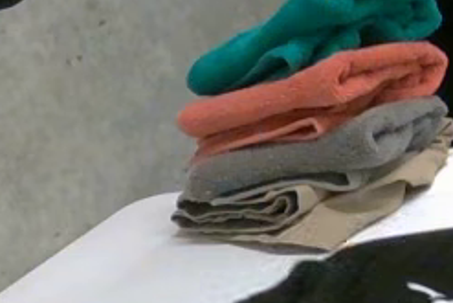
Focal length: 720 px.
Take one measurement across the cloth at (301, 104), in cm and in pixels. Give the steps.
True span ≈ 24.1 cm
Opposite edges: (198, 138), (444, 57)
Span in the image = sqrt((444 - 198)^2 + (138 - 57)^2) = 259 px
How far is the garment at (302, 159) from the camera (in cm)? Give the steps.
True span ≈ 25.1 cm
Opposite edges: (183, 196), (443, 117)
Span in the image = sqrt((443 - 183)^2 + (196 - 117)^2) = 272 px
Depth = focal length * true span / span in the image = 720 * 25.1 / 272 = 66.4 cm
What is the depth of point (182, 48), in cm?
114.5
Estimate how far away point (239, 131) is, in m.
0.68
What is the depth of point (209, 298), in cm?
59.2
